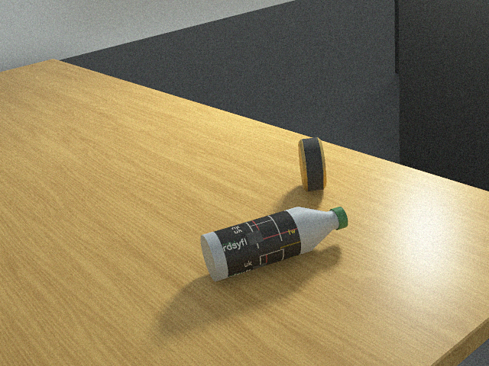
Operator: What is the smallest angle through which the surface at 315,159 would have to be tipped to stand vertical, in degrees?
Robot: 33
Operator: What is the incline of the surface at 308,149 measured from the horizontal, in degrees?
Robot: 30
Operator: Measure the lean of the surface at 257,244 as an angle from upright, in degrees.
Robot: 30
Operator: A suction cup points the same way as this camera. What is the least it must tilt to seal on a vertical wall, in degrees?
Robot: 25
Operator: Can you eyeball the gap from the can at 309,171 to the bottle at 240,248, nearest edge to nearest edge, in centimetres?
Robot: 10.5
